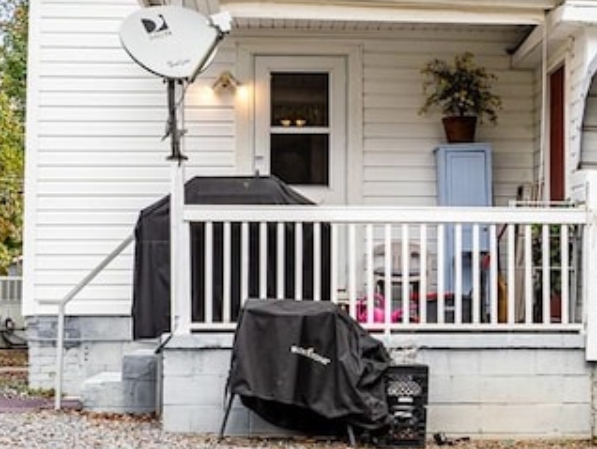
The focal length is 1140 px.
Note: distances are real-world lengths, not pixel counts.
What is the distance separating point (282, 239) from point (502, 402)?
197 centimetres

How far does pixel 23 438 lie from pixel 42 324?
102 inches

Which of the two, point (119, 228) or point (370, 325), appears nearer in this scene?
point (370, 325)

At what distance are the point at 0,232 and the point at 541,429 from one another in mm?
7397

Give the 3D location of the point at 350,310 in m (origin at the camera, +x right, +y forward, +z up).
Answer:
(0.38, 8.42, -0.64)

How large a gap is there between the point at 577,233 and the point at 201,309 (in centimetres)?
291

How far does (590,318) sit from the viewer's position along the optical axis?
8.10 meters

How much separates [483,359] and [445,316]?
1060mm

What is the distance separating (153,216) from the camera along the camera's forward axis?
9.21 m

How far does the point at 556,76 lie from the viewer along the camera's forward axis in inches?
389

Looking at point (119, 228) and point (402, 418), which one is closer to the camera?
point (402, 418)

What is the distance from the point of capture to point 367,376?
25.1 ft

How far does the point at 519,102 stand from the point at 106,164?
12.6 feet

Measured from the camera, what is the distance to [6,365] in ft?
40.7

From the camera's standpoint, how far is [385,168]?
1052 centimetres

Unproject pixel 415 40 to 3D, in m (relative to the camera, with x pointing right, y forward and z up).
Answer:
(1.10, 10.55, 1.72)

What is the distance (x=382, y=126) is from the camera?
10523 mm

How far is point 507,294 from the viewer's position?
836 centimetres

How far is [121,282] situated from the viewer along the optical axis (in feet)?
33.8

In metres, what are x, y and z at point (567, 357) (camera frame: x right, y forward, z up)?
(1.95, 8.15, -0.97)
